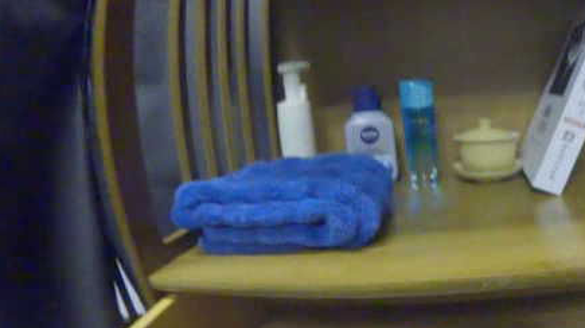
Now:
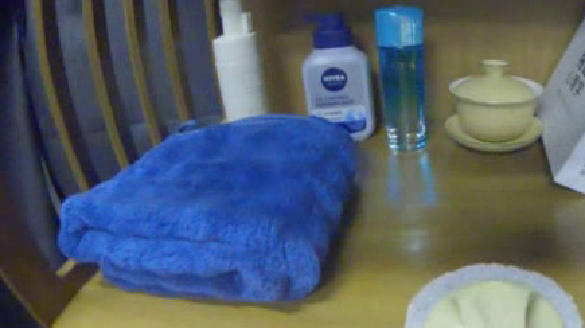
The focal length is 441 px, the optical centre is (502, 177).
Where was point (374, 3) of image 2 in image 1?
[397, 79]
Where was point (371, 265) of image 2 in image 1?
[409, 232]
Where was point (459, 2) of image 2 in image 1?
[458, 79]
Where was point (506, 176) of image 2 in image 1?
[499, 194]
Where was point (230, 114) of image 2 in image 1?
[292, 157]
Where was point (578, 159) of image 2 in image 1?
[546, 168]
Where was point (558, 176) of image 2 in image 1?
[534, 183]
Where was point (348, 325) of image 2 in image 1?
[400, 255]
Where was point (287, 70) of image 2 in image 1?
[330, 135]
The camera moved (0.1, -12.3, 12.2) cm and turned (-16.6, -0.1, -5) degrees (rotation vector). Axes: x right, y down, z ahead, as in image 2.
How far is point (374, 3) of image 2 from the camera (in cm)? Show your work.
Match in image 1: (397, 79)
Lens distortion: too large to triangulate
Depth by eye ≈ 39.4 cm
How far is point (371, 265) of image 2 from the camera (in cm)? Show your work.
Match in image 1: (409, 232)
Lens distortion: too large to triangulate
Depth by eye ≈ 25.0 cm
